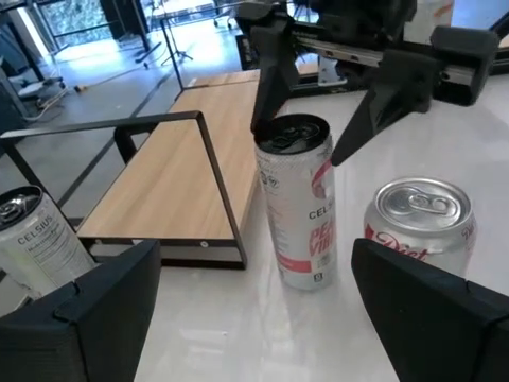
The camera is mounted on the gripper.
[request] To line the tall white canned beverage near column 301, row 213 up horizontally with the short silver can near column 423, row 227 in the image, which way should it slide, right or left?
[reply] right
[request] Mirror the photo across its vertical centre line. From the tall white canned beverage near column 301, row 213, which way is the short silver can near column 423, row 227 now, left or right?
[reply] left
